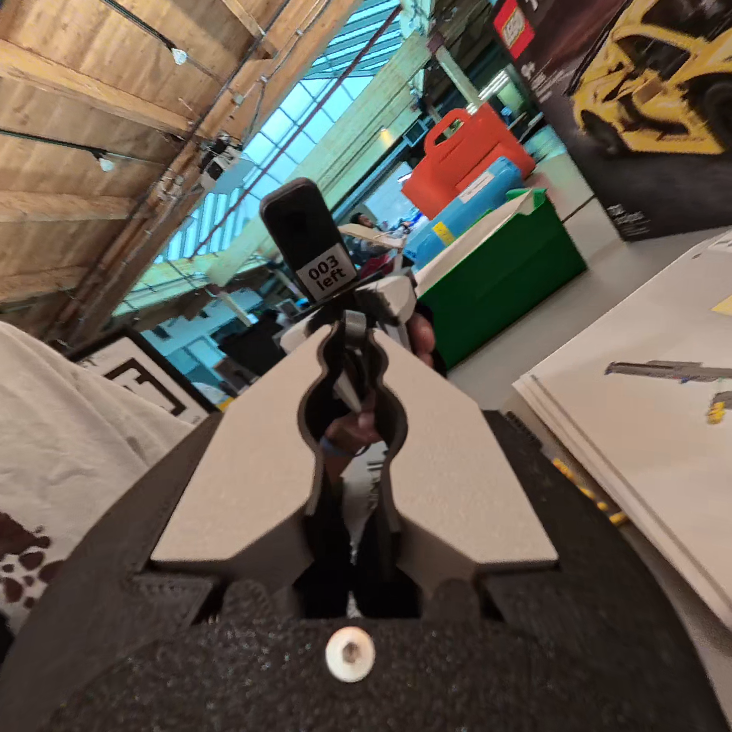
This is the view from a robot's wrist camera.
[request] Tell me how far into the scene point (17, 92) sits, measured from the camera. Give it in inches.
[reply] about 117.4 inches
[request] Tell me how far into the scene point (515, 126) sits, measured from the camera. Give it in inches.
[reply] about 193.8 inches
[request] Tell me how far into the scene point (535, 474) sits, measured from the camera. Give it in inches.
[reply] about 3.1 inches
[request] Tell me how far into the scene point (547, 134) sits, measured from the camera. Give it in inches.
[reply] about 71.4 inches
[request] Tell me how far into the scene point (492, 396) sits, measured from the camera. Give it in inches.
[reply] about 15.6 inches
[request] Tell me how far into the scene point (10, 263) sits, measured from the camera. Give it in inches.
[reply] about 165.8 inches
